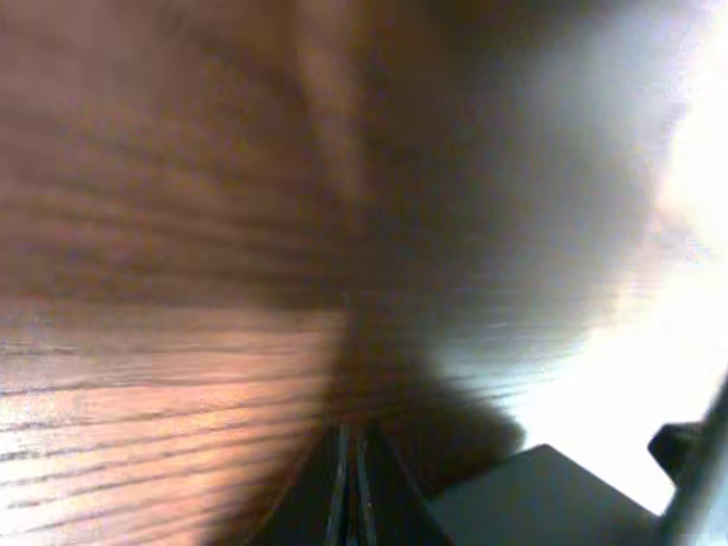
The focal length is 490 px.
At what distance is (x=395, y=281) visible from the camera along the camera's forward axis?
139mm

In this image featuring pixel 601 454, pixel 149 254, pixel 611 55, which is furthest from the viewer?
pixel 601 454

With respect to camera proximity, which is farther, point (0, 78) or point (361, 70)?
point (361, 70)

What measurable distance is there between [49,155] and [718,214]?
0.432 meters

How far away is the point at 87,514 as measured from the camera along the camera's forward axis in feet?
0.324

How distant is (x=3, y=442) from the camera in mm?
82

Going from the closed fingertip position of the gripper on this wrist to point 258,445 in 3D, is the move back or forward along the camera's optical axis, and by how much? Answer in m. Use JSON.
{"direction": "forward", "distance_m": 0.031}

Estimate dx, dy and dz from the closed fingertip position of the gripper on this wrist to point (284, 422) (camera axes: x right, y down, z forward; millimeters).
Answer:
(-17, 6, 34)

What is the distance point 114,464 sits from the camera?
3.90 inches

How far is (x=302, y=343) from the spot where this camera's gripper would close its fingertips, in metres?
0.035

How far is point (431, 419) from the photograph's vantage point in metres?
0.184

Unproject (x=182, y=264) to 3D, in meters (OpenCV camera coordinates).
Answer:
(-0.035, -0.002, 0.093)

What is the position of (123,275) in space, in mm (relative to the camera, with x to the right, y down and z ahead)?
(-43, 0, 86)

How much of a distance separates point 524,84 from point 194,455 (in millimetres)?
135

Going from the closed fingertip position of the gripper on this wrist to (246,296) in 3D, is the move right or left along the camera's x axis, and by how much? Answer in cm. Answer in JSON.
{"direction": "left", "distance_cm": 2.2}

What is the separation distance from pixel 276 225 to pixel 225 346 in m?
0.029

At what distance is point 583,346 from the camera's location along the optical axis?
272 mm

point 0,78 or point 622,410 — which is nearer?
point 0,78

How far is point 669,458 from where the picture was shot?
0.211m

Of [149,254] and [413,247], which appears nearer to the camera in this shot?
[149,254]

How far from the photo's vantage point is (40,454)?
8.8cm

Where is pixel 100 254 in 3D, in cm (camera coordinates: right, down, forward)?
(-4.5, -0.3, 8.2)

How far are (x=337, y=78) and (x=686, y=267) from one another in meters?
0.357

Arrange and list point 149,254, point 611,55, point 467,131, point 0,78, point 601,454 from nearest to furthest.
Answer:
point 0,78 → point 149,254 → point 467,131 → point 611,55 → point 601,454

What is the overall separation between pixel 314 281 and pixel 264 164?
0.107ft

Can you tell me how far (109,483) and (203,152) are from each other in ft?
0.232

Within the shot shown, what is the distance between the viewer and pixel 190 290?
0.097 meters
